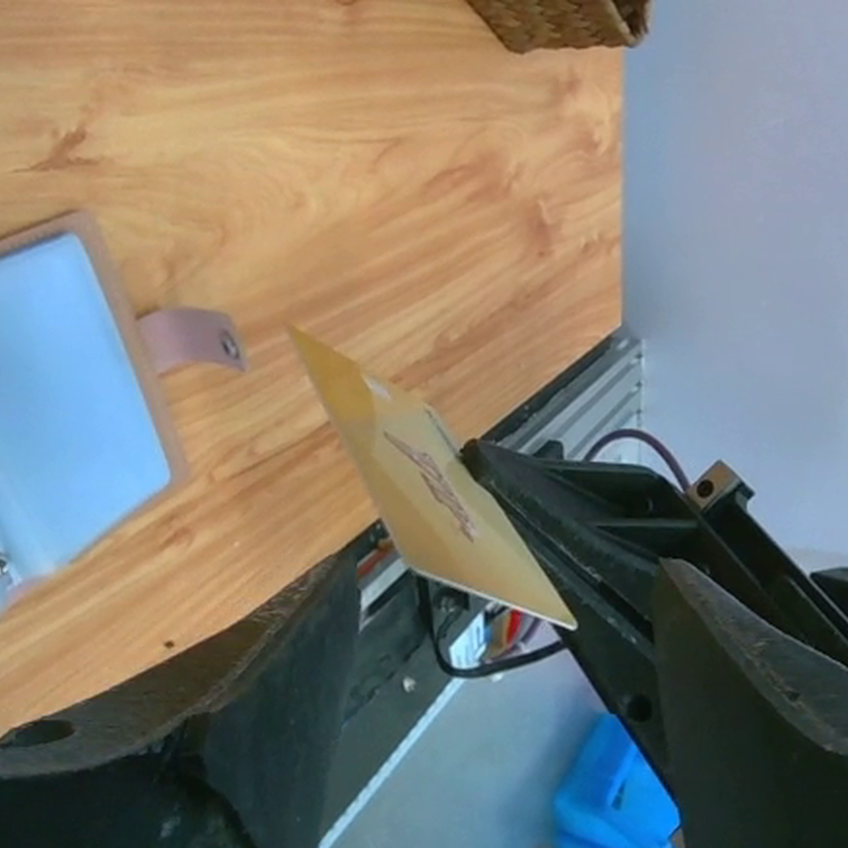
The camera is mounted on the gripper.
> How far are the pincers' tips from the gold VIP card? Use centimeters. No need to be exact.
Approx. 4 cm.
